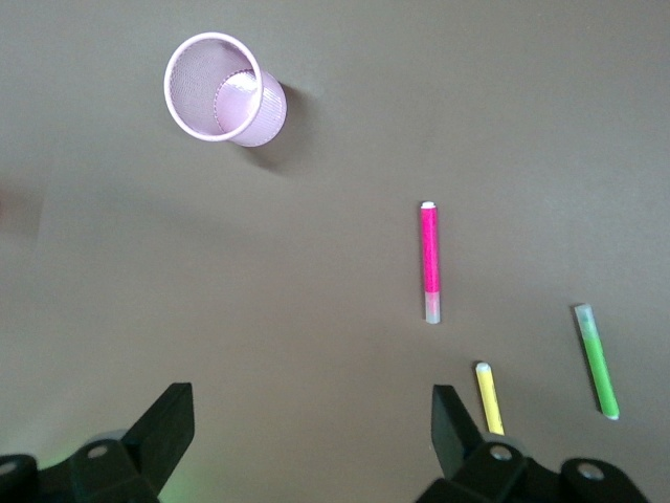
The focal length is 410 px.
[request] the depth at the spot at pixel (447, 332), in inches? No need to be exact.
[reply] ~18 in
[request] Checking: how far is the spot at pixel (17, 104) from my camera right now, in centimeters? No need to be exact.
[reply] ~48 cm
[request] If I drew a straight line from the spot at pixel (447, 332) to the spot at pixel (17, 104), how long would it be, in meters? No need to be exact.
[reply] ~0.57 m
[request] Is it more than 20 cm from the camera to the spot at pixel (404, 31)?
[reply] Yes
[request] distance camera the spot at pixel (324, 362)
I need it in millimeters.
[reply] ~482 mm
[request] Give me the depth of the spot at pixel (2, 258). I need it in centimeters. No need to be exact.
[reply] ~52 cm
